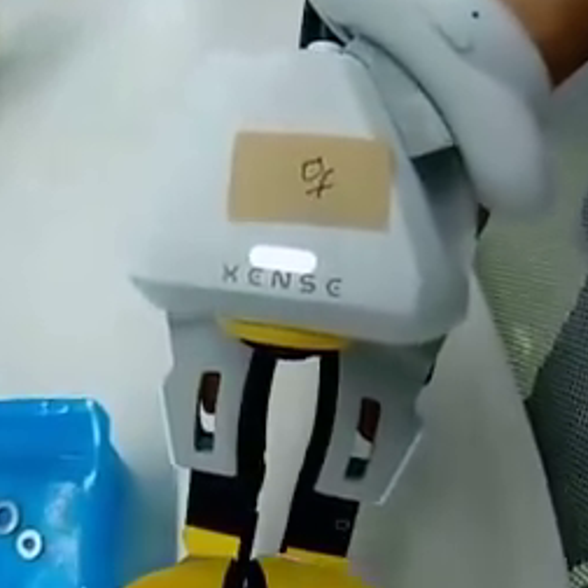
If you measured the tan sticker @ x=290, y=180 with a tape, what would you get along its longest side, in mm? 25
